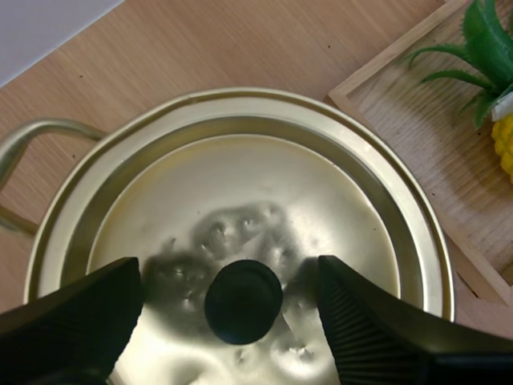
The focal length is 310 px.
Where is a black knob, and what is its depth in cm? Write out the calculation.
Pixel: (243, 300)
Edges: (222, 340), (263, 264)
Span in the image = √((263 - 222)² + (340 - 264)²) = 86 px
Physical span ≈ 3.0 cm
Distance = focal length · physical span / span in the image = 310 · 3.0 / 86 = 10.8 cm
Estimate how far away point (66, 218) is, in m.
0.126
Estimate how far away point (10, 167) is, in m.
0.118
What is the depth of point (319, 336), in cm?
12.2
